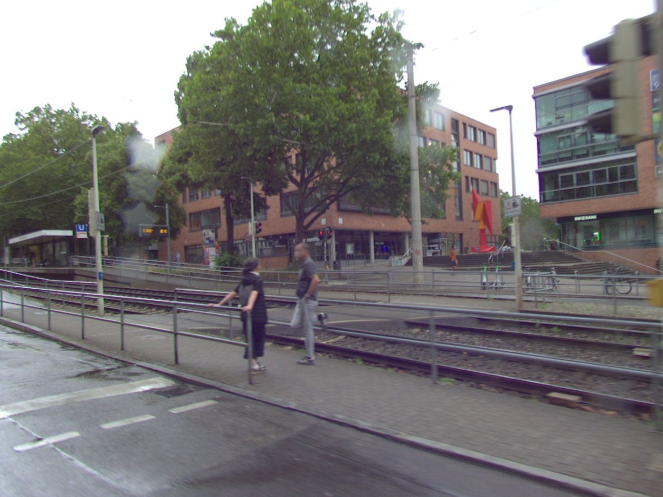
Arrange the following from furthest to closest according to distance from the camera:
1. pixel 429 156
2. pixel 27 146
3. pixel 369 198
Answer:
pixel 27 146
pixel 369 198
pixel 429 156

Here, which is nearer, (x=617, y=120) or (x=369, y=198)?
(x=617, y=120)

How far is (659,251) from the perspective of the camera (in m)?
37.1

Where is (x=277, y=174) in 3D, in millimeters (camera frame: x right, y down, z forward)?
(-3085, -4091, 27083)

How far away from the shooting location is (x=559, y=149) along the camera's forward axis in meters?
40.4

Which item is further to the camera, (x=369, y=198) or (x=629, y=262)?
(x=629, y=262)

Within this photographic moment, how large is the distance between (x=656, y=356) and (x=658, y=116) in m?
5.64

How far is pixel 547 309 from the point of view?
12.3 m

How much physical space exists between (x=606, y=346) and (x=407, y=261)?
31.8m

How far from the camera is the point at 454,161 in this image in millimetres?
26535

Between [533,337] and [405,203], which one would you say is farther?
[405,203]

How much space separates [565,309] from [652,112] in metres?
9.71

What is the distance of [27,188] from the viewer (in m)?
48.3

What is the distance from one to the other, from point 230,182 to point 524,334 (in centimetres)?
2061

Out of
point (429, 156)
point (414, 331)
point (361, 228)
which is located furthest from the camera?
point (361, 228)

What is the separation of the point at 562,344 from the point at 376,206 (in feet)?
75.7

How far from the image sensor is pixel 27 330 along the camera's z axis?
10.7 metres

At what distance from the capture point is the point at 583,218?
40740 mm

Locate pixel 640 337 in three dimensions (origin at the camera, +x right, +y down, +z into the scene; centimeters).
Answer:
(602, 169, 932)

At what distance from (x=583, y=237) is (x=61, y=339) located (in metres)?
41.9

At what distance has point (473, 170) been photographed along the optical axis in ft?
196

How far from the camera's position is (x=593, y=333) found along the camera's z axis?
32.7 ft

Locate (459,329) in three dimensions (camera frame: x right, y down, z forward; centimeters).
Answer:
(282, 174, 1046)
